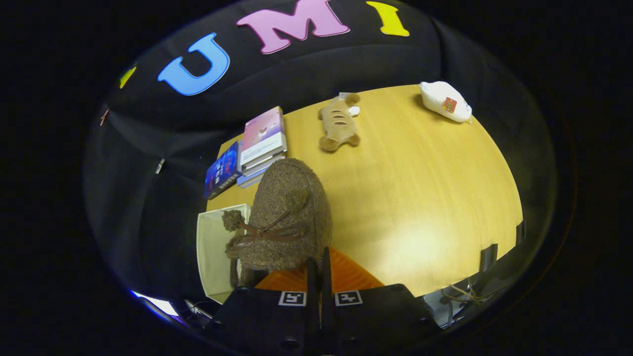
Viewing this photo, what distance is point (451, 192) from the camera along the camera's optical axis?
30.4 cm

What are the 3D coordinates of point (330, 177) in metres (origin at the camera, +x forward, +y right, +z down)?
(0.449, 0.028, -0.023)

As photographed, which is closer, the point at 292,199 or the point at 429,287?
the point at 292,199

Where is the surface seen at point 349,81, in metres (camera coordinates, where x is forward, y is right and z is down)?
(0.553, 0.123, -0.506)

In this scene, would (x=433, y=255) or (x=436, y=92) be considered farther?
(x=436, y=92)

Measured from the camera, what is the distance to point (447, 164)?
1.090 feet

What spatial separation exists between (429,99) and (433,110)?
0.051 metres

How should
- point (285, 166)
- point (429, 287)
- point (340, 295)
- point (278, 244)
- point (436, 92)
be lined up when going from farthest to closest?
point (436, 92) > point (429, 287) > point (285, 166) > point (278, 244) > point (340, 295)

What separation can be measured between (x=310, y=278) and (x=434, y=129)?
1.743 feet

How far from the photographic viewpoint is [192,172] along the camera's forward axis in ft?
2.592

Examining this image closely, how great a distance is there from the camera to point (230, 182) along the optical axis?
0.539 metres

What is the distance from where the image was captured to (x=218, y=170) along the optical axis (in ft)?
1.874

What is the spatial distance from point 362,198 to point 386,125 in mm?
281

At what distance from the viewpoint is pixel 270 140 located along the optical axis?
0.459 metres

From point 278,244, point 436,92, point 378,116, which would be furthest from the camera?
point 378,116

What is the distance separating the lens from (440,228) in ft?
0.931

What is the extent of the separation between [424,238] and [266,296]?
0.357m

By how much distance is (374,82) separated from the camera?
22.01 inches

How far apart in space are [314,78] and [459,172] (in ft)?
2.116

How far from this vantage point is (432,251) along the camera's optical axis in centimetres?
27.1

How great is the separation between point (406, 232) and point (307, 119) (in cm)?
56.0

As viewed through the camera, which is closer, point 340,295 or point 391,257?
point 340,295

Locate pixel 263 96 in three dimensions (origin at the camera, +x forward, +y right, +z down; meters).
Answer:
(0.576, -0.249, -0.440)
